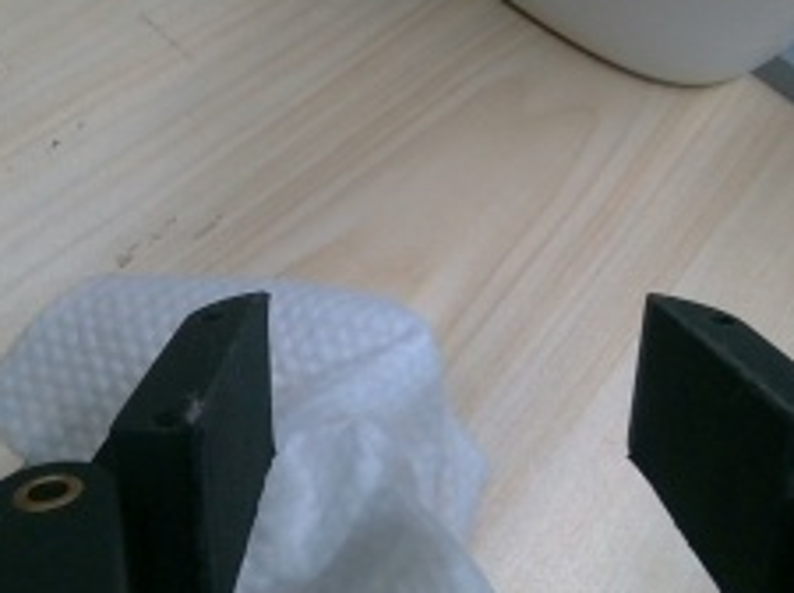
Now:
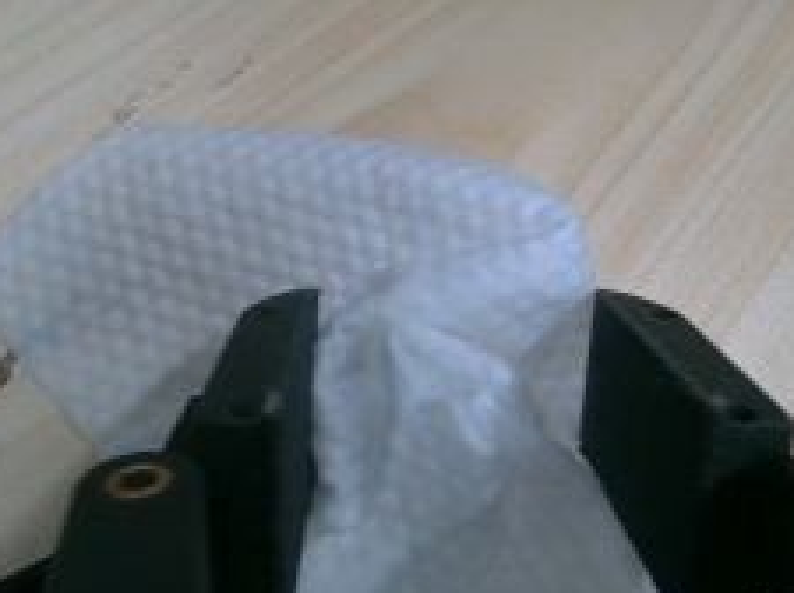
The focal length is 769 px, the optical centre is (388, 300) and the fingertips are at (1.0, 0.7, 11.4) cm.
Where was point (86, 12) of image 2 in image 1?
[96, 179]
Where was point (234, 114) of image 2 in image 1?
[209, 259]
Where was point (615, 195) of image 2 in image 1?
[495, 317]
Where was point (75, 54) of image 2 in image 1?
[88, 213]
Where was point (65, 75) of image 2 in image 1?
[80, 230]
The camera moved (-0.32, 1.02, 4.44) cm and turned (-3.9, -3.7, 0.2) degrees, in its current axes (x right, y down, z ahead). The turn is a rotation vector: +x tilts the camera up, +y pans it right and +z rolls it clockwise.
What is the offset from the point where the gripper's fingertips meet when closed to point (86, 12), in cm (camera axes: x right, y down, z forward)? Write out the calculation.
Match in image 1: (96, 179)
Lens distortion: small
Corrected for the turn = (96, 179) rotated by (3.9, 3.7, -0.2) degrees = (148, 129)
Parallax in y = 129 − 12 = 117 px
Pixels from centre = 129 − 300 = -171 px
Depth = (focal length × move down − pixels from centre × move ahead) / parallax = (769 × 1.02 − (-171) × 4.44) / 117 = (784.38 − (-759.24)) / 117 = 1543.62 / 117 = 13.2 cm
Right of the camera = (x − centre x) × depth / focal length = (86 − 388) × 13.2 / 769 = -5.2 cm
Down from the camera = (y − centre y) × depth / focal length = (12 − 300) × 13.2 / 769 = -4.9 cm
From the fingertips = (right, down, depth) − fingertips = (-5.2, -4.9, 13.2) − (1.0, 0.7, 11.4) = (-6.2, -5.6, 1.8) cm
If I closed now, would that point be between the fingertips? no
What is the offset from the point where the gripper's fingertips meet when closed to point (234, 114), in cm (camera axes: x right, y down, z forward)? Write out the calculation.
Match in image 1: (209, 259)
Lens distortion: small
Corrected for the turn = (209, 259) rotated by (3.9, 3.7, -0.2) degrees = (260, 208)
Parallax in y = 208 − 114 = 94 px
Pixels from centre = 208 − 300 = -92 px
Depth = (focal length × move down − pixels from centre × move ahead) / parallax = (769 × 1.02 − (-92) × 4.44) / 94 = (784.38 − (-408.48)) / 94 = 1192.86 / 94 = 12.7 cm
Right of the camera = (x − centre x) × depth / focal length = (234 − 388) × 12.7 / 769 = -2.5 cm
Down from the camera = (y − centre y) × depth / focal length = (114 − 300) × 12.7 / 769 = -3.1 cm
From the fingertips = (right, down, depth) − fingertips = (-2.5, -3.1, 12.7) − (1.0, 0.7, 11.4) = (-3.5, -3.8, 1.3) cm
If I closed now, would that point be between the fingertips? no
